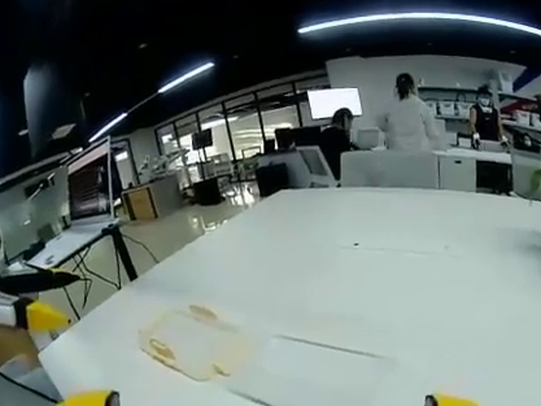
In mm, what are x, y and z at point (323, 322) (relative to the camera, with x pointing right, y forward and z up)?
(77, 357, -168)

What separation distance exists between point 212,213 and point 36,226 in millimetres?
3622

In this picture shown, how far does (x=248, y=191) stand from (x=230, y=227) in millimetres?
3905

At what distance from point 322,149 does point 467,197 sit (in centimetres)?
171.3

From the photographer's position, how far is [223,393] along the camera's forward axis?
0.255 metres

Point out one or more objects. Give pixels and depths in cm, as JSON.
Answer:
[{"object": "stand", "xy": [121, 248], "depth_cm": 83.4}, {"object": "latched lid", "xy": [192, 344], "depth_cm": 35.0}]

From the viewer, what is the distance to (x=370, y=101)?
441.8 centimetres

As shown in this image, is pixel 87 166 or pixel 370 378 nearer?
pixel 370 378

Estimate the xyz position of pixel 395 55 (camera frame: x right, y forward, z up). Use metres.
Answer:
(2.200, 4.110, 2.843)

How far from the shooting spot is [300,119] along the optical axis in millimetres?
5235

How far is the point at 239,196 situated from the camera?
181.05 inches

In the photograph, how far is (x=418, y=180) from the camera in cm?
107.1

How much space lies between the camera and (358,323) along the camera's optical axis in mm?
337

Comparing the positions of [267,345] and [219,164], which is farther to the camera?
[219,164]

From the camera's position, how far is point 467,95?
353.8 centimetres

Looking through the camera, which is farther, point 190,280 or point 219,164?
point 219,164

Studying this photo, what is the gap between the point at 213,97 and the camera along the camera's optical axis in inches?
209.04

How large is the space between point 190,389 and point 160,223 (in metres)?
3.988
